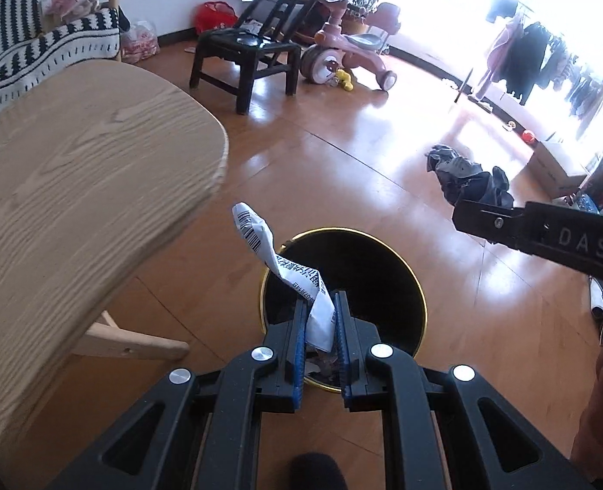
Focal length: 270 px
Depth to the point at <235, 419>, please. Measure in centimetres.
Somewhere near 5.1 centimetres.
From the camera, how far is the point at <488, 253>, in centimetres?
The depth is 83.1 centimetres.
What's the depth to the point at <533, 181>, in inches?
The camera is 55.4 inches from the point at <533, 181>.
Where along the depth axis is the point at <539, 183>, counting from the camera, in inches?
Maybe 56.3 inches.
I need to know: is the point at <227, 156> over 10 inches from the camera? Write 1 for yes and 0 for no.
0
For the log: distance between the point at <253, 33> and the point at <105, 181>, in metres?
Best guess: 1.309 metres.
